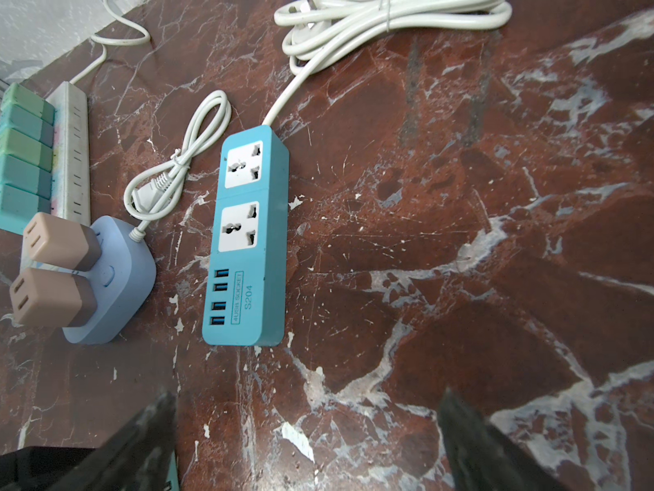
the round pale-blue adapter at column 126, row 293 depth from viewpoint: 231 millimetres.
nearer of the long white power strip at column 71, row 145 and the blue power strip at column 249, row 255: The blue power strip.
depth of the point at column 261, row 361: 200 millimetres.
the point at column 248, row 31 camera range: 312 millimetres.
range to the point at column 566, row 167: 173 millimetres.
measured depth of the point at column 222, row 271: 197 millimetres.
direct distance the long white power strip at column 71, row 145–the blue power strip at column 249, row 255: 348 millimetres.
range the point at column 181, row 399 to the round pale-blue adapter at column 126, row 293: 100 millimetres.
